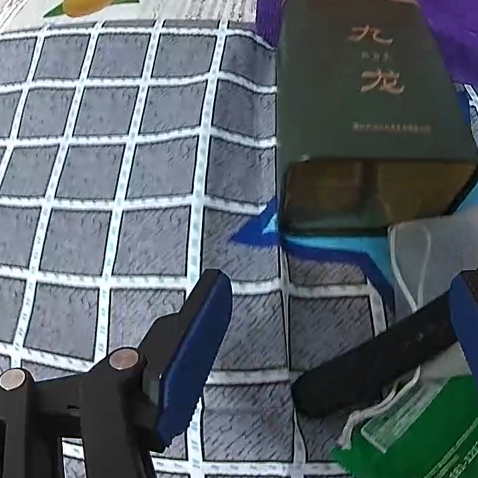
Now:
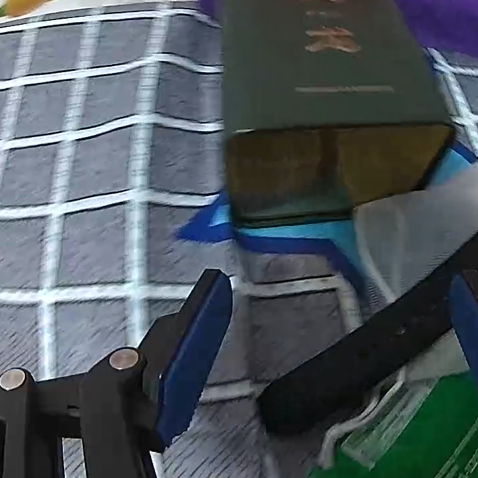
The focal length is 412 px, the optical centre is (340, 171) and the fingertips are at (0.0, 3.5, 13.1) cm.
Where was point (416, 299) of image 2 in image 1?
[434, 311]
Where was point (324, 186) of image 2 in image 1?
[364, 206]
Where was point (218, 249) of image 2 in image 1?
[266, 253]
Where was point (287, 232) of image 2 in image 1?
[328, 243]
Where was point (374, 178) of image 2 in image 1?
[407, 202]
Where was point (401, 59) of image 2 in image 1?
[440, 103]
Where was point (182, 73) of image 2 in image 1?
[239, 91]
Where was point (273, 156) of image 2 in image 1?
[320, 175]
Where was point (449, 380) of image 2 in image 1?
[458, 380]
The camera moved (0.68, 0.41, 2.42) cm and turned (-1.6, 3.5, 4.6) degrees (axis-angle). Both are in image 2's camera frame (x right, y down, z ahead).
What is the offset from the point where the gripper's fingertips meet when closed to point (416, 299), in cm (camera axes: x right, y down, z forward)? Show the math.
Same point in image 1: (434, 311)
Lens distortion: too large to triangulate
Depth by eye ≈ 13.4 cm
Right of the camera ≈ 2.6 cm
Down from the camera ≈ 4.4 cm
From the fingertips = (right, down, depth) - fingertips = (2.6, 4.4, 13.4) - (0.0, 3.5, 13.1) = (2.6, 0.9, 0.3) cm
Would closing now pinch that exact spot? maybe
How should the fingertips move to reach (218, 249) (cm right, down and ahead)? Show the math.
Same point in image 1: (266, 253)
Lens distortion: too large to triangulate
Depth by eye ≈ 15.3 cm
Right of the camera ≈ -4.7 cm
Down from the camera ≈ 3.0 cm
From the fingertips = (right, down, depth) - fingertips = (-4.7, 3.0, 15.3) - (0.0, 3.5, 13.1) = (-4.7, -0.5, 2.2) cm
Would closing now pinch that exact spot? no
